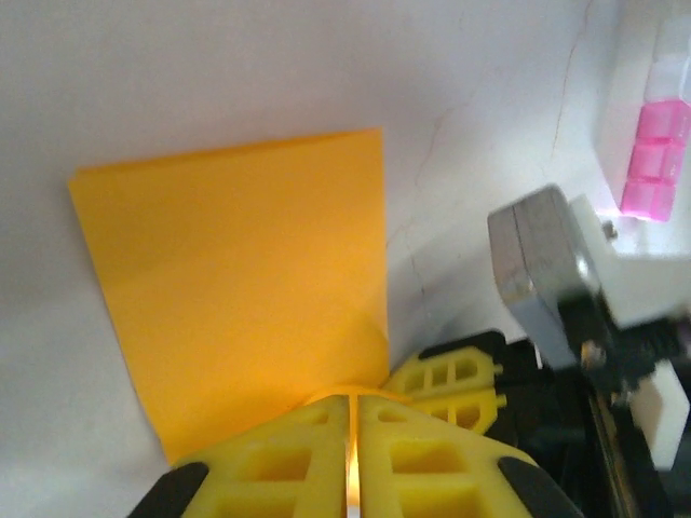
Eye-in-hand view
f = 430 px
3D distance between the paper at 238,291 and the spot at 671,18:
372 mm
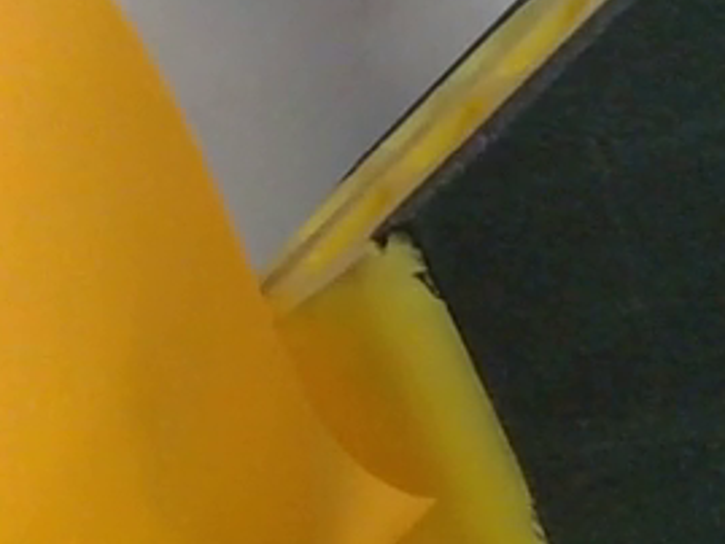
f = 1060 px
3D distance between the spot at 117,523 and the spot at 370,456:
61 mm
